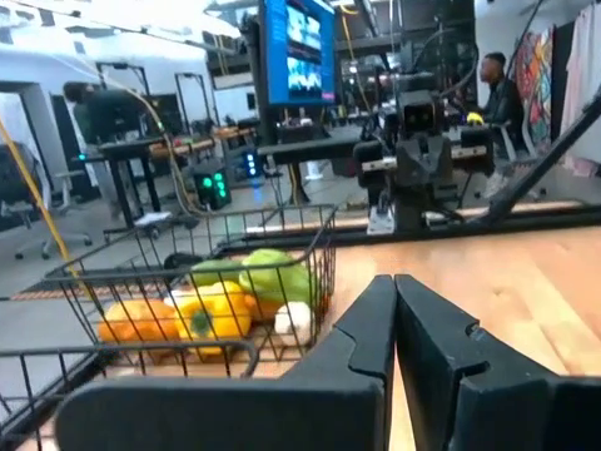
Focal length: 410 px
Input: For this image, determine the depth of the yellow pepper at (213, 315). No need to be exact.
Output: 44 centimeters
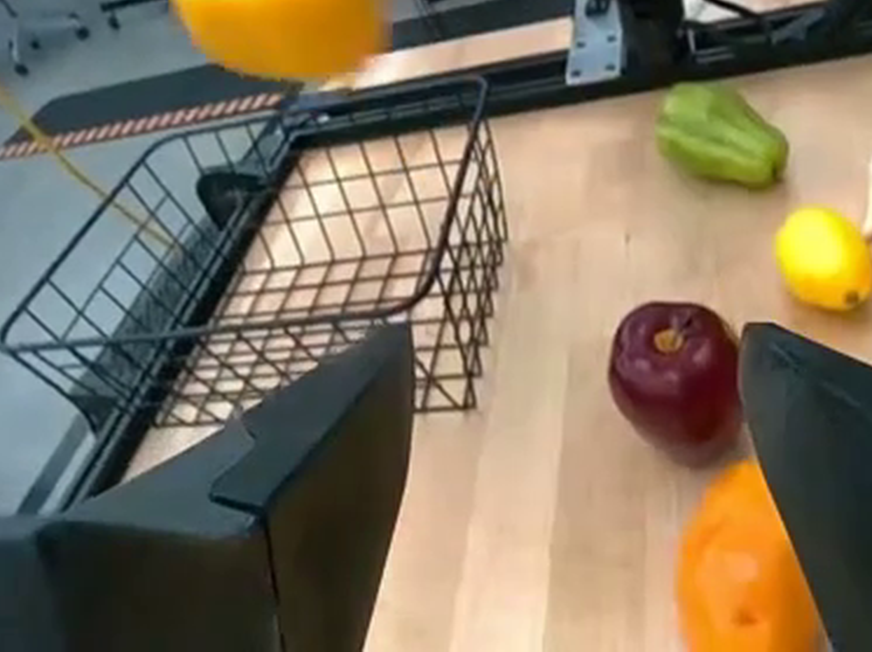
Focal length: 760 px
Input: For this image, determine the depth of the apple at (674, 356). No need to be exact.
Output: 35 centimeters
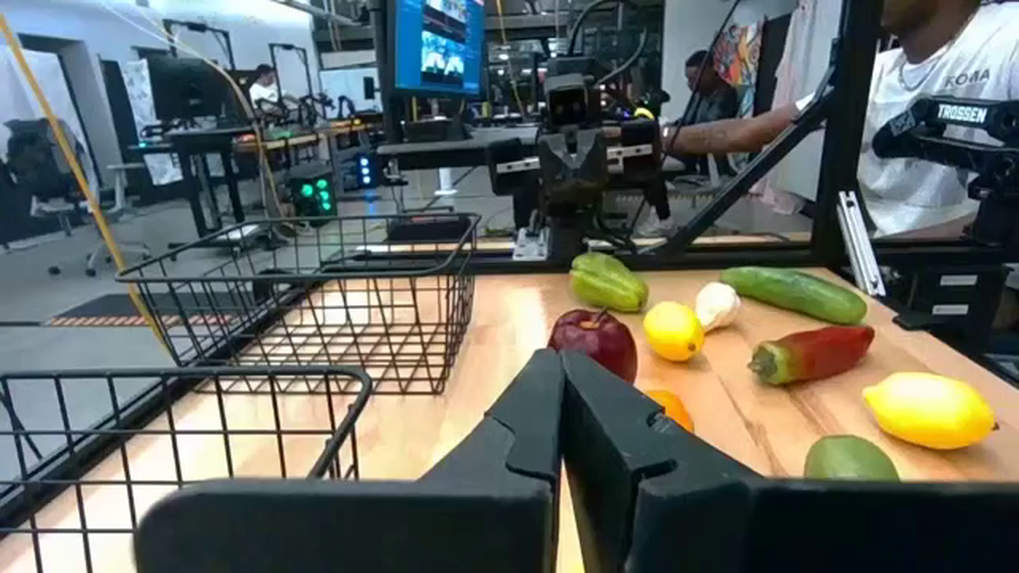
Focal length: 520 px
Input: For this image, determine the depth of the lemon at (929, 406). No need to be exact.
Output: 34 centimeters
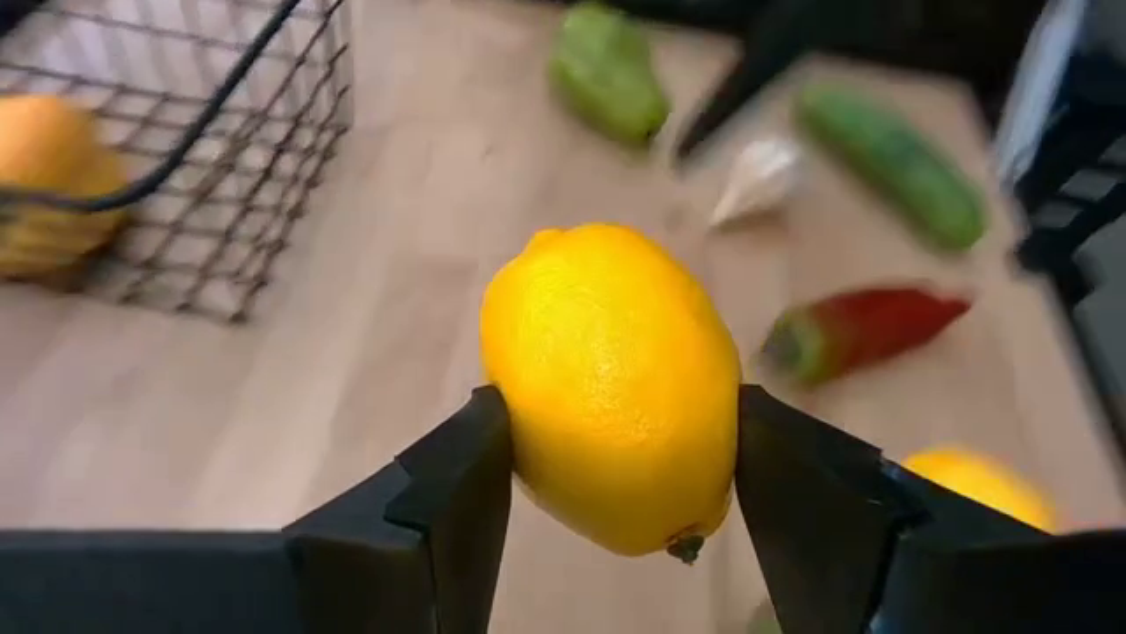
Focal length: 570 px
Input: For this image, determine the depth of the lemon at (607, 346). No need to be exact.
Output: 9 centimeters
